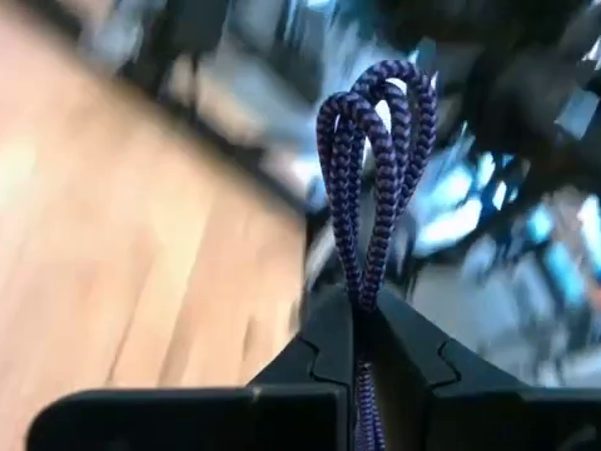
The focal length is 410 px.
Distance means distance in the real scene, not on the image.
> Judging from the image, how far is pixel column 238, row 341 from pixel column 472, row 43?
414 mm.
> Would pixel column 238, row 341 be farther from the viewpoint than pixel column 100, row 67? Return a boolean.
False
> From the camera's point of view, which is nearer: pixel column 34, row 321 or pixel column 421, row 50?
Pixel column 421, row 50.
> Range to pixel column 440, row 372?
61 mm.
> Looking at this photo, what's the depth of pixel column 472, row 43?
239 mm.
